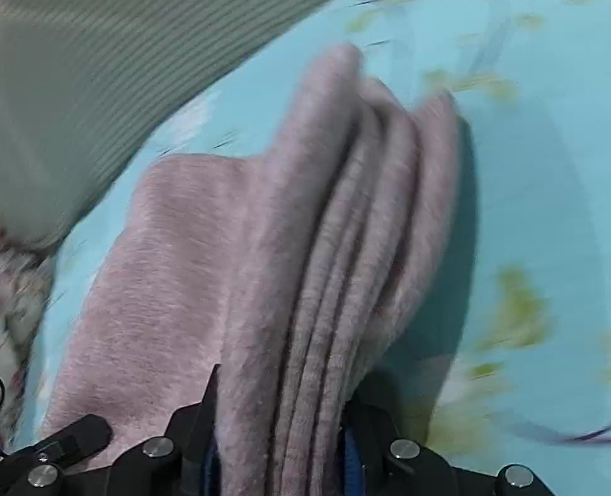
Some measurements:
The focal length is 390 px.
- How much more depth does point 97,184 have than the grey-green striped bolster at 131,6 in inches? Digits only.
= 8.3
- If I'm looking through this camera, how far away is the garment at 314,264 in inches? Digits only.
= 3.8
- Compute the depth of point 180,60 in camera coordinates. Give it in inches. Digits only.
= 15.7
